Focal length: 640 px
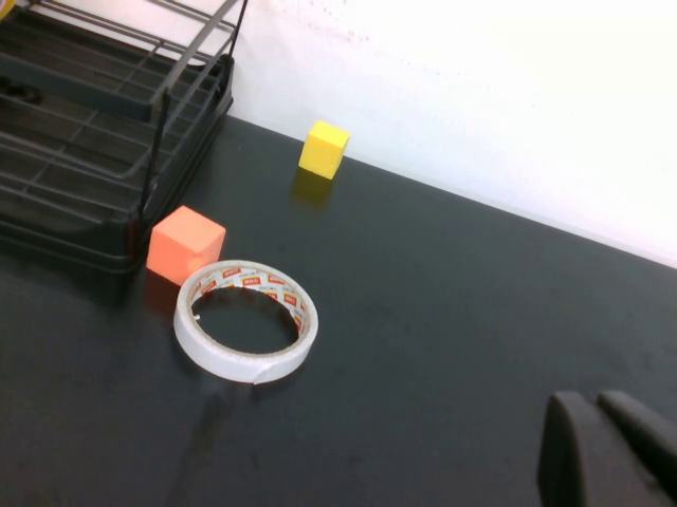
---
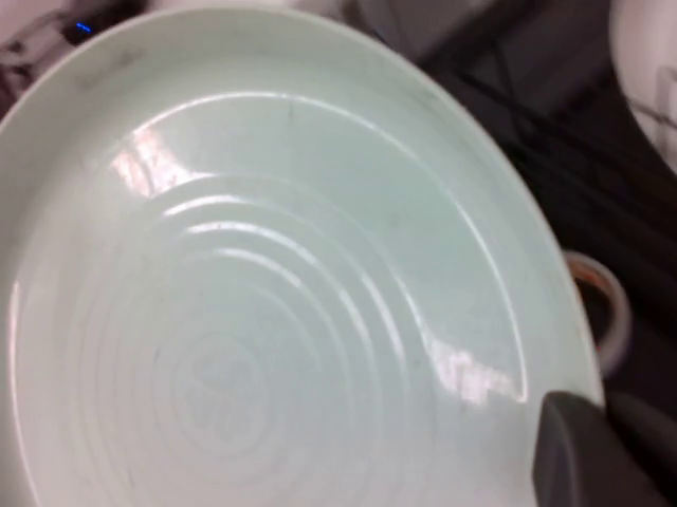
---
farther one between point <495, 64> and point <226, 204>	Point <495, 64>.
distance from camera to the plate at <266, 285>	0.168 m.
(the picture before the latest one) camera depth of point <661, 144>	0.641 m.
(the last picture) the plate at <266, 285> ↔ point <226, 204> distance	0.026 m.
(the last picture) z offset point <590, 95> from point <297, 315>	0.361 m.
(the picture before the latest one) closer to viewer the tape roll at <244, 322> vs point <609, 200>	The tape roll at <244, 322>.
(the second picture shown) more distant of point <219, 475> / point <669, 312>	Point <669, 312>.
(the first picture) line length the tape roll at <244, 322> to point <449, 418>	0.156 m.
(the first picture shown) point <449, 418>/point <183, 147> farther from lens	Point <183, 147>.
